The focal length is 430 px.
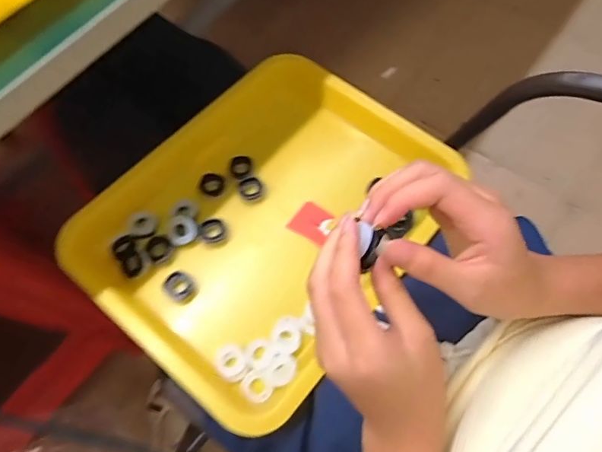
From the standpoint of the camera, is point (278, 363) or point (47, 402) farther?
point (47, 402)

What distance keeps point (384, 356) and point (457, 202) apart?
0.091 m

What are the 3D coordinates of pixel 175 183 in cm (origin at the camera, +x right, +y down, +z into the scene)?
(-12.9, -4.3, 44.2)

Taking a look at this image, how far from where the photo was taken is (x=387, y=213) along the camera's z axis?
0.786ft

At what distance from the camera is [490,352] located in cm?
29.6

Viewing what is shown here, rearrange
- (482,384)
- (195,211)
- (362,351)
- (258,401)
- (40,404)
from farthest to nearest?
(40,404) > (195,211) > (258,401) > (482,384) > (362,351)

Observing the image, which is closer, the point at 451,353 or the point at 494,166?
the point at 451,353

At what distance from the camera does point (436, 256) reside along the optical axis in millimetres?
239

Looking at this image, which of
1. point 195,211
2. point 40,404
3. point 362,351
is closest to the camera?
point 362,351

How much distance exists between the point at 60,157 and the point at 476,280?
20.64 inches

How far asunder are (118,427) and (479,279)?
0.743m

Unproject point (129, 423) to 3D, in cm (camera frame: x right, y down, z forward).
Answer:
(-30.9, 35.7, 77.1)

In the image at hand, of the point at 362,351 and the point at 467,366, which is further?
the point at 467,366

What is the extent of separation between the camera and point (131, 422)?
0.772m

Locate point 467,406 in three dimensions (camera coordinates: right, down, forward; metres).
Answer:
(0.110, 0.119, 0.279)

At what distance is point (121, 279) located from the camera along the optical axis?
38.8 centimetres

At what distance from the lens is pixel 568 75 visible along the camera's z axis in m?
0.399

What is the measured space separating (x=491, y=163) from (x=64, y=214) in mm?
899

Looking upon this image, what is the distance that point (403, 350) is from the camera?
23.0 cm

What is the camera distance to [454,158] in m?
0.433

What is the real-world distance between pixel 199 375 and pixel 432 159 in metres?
0.305

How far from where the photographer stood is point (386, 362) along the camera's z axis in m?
0.219

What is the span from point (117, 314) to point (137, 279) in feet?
0.157
